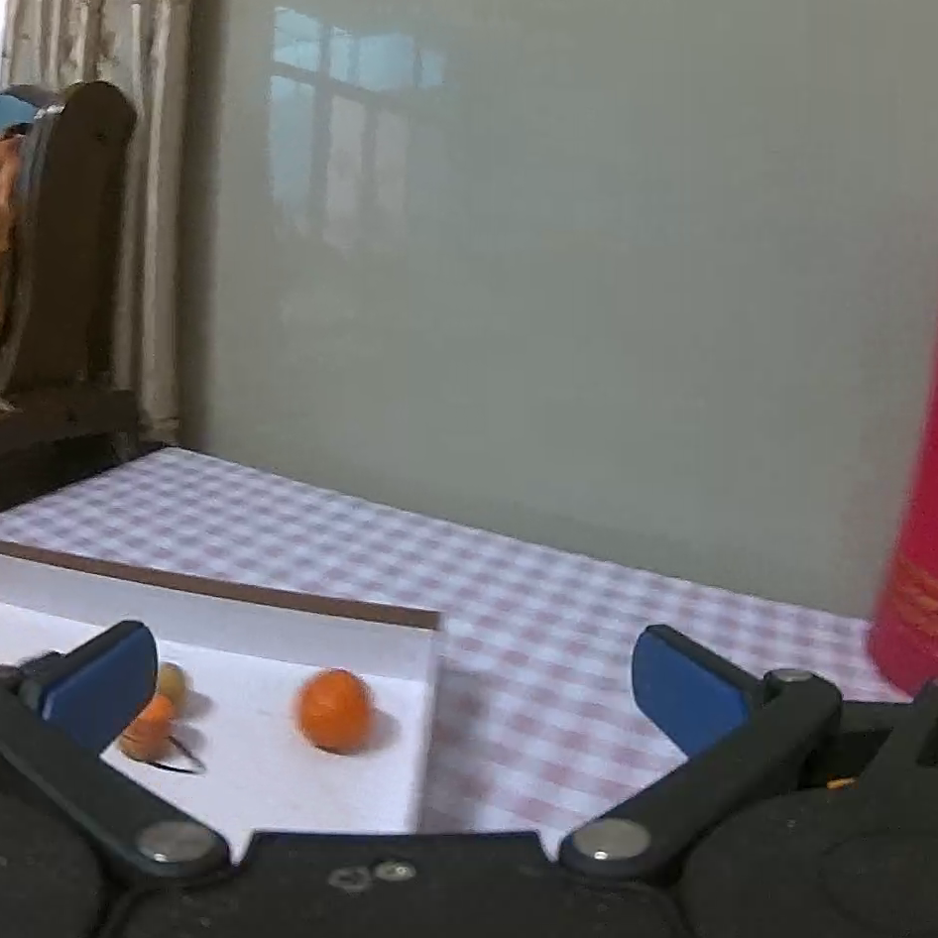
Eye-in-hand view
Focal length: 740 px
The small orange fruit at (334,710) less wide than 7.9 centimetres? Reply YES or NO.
YES
